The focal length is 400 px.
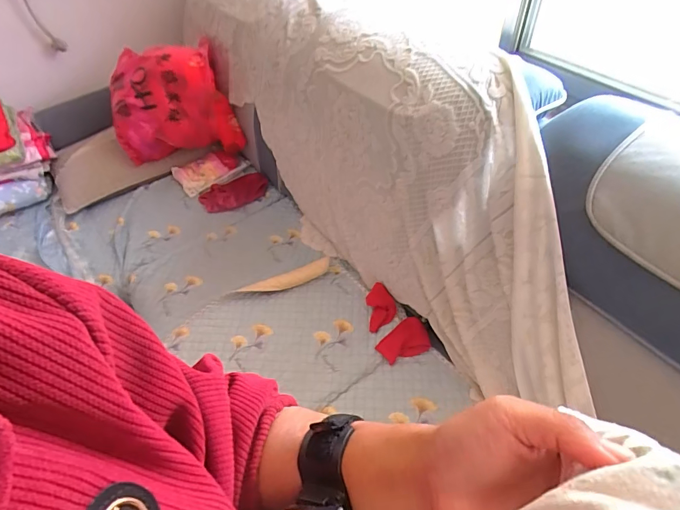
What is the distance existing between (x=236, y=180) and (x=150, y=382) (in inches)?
50.14

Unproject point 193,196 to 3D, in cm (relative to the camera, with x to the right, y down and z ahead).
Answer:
(-51.3, -20.5, 141.4)

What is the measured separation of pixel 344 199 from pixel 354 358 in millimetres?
402

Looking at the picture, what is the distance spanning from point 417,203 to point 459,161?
131 millimetres

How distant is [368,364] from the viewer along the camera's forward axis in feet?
3.222

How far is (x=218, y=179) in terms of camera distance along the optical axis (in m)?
1.448

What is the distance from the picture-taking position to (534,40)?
0.907 m

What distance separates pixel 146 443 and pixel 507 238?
650 mm

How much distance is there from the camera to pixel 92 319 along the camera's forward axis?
18.3cm

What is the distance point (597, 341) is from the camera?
0.641m

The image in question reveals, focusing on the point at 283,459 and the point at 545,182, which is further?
the point at 545,182

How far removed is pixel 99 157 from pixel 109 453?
4.955 feet

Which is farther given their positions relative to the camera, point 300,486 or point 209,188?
point 209,188

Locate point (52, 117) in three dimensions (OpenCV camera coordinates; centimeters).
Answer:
(-102.2, -48.9, 144.1)

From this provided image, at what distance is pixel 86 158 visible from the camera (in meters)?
1.404

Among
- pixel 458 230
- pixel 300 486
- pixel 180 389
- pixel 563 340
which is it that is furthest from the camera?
pixel 458 230

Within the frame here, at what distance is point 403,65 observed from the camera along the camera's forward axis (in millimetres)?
805

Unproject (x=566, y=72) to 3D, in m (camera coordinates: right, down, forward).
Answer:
(0.433, -0.349, 0.775)

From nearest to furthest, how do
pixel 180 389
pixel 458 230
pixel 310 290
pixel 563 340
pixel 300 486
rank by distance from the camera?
pixel 180 389, pixel 300 486, pixel 563 340, pixel 458 230, pixel 310 290

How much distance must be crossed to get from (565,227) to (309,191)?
2.387 ft

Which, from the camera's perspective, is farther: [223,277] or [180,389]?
[223,277]

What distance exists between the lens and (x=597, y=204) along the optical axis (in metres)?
0.600

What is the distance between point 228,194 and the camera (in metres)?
1.412
